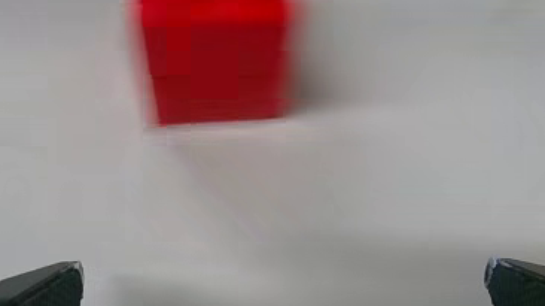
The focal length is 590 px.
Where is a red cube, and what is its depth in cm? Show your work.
Pixel: (213, 2)
Opposite edges: (133, 4), (291, 4)
Span in pixels = 291 - 133 = 158 px
Actual span ≈ 2.8 cm
Distance = focal length × actual span / span in pixels = 590 × 2.8 / 158 = 10.5 cm
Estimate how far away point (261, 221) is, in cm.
12.4
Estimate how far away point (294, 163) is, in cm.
12.8
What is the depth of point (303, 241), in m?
0.122
